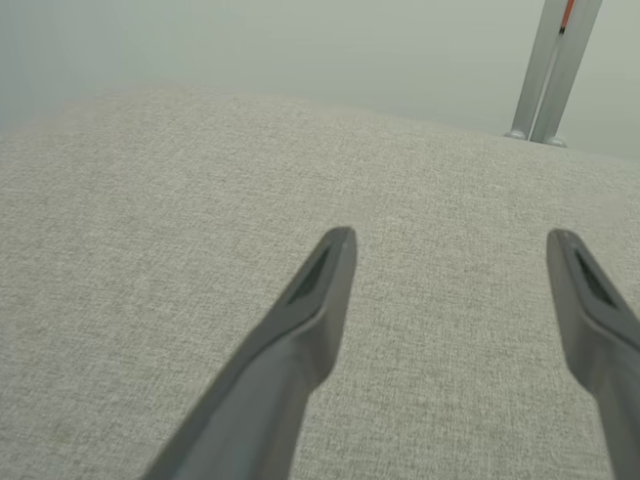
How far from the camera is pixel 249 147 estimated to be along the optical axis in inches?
14.37

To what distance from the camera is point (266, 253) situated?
0.884 feet

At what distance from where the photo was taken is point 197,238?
28.2 centimetres

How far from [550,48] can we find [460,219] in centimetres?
49.9

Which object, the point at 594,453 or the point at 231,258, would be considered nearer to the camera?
the point at 594,453

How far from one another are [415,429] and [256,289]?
0.339ft

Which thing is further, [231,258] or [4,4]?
[4,4]

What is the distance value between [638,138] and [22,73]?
39.64 inches

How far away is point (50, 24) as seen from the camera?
0.810 metres

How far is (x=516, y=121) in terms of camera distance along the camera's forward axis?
0.714 m

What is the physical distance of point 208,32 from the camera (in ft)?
2.479

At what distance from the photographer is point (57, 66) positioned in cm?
85.3

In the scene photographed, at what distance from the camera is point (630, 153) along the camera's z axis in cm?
68.6

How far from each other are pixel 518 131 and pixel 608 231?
48.6 centimetres

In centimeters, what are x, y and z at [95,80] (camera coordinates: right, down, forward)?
(-35.4, -25.7, 84.8)

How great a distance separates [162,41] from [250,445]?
81.9 cm

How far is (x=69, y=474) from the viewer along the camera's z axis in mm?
190

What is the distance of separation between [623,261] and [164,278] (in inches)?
10.13

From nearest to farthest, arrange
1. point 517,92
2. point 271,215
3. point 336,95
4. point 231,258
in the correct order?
point 231,258 → point 271,215 → point 517,92 → point 336,95

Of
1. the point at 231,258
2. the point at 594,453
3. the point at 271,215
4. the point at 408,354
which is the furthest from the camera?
the point at 271,215

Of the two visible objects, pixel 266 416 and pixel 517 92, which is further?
pixel 517 92

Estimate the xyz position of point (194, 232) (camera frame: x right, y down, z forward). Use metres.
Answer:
(-0.067, -0.005, 0.286)

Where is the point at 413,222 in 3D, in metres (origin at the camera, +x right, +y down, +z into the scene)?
(0.057, -0.011, 0.291)
